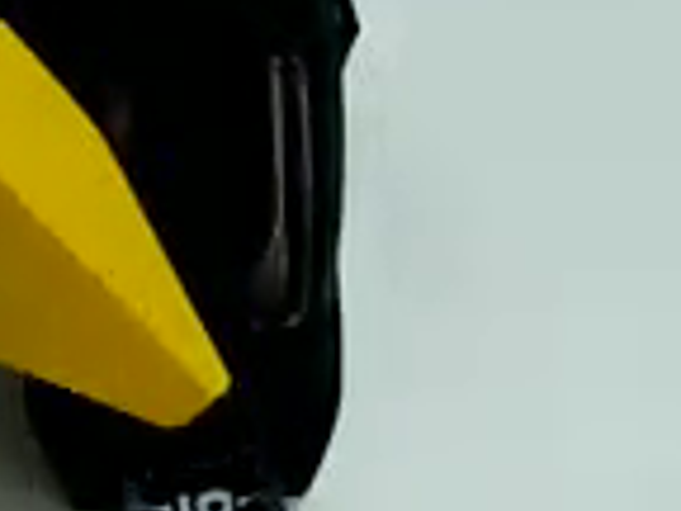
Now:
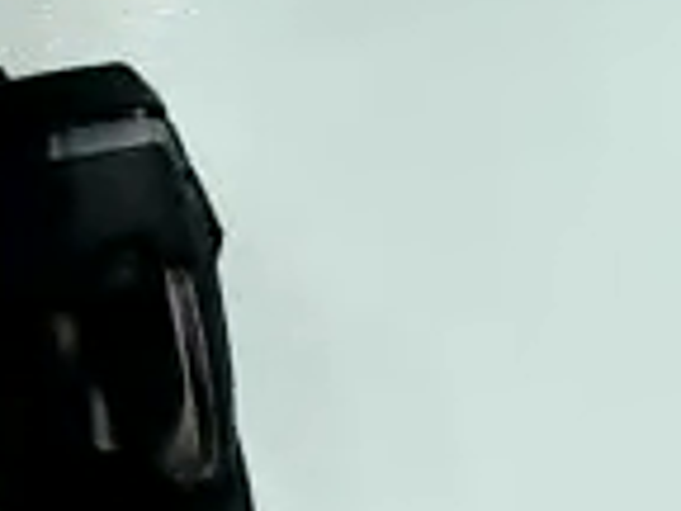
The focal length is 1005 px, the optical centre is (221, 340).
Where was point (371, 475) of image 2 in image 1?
[500, 359]
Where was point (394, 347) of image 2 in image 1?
[548, 209]
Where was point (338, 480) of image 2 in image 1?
[460, 358]
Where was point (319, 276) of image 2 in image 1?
[469, 113]
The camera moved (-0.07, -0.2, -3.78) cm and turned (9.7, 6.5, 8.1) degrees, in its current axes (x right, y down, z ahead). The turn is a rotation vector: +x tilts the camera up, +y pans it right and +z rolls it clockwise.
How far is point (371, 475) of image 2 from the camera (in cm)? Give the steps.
Match in image 1: (500, 359)
Lens distortion: too large to triangulate
Depth by eye ~ 20.9 cm
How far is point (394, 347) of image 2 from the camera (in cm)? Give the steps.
Match in image 1: (548, 209)
Lens distortion: too large to triangulate
Depth by eye ~ 23.7 cm
